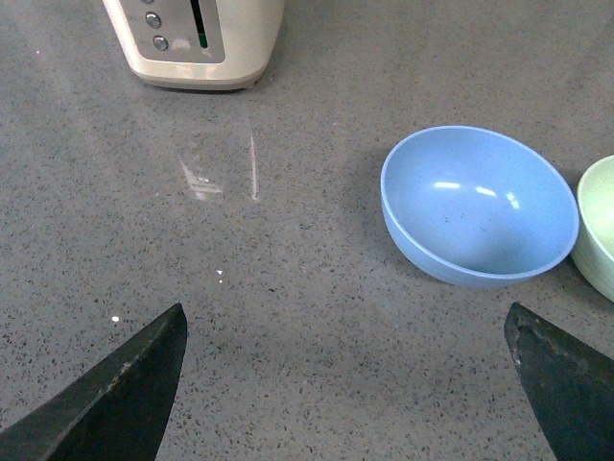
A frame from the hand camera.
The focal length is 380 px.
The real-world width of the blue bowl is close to 0.132 m.
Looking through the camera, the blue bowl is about 0.311 m away.
